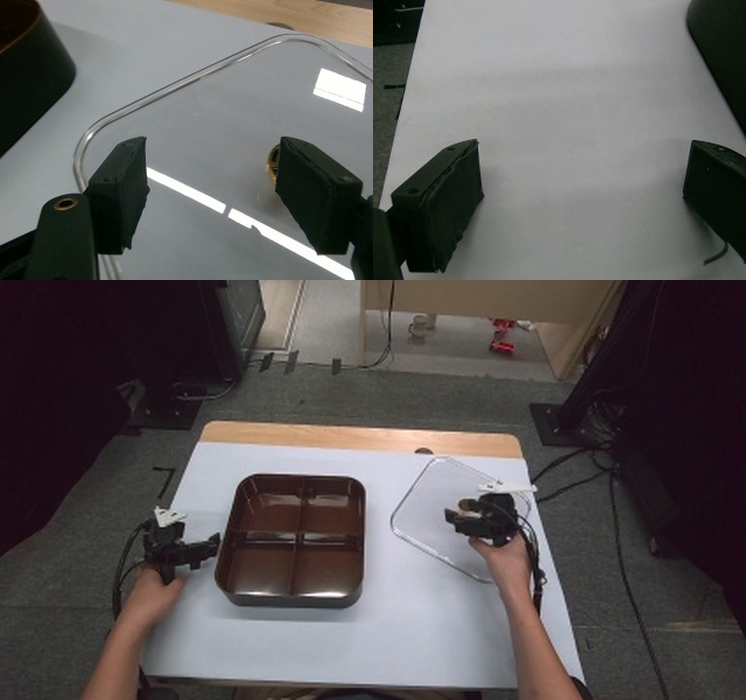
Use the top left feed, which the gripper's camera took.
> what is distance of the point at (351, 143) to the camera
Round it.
about 18 centimeters
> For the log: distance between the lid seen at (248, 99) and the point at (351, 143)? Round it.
about 8 centimeters
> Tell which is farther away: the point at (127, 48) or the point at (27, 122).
the point at (127, 48)
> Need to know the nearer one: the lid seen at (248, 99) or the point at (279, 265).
the point at (279, 265)
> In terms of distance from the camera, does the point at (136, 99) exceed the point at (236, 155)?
yes
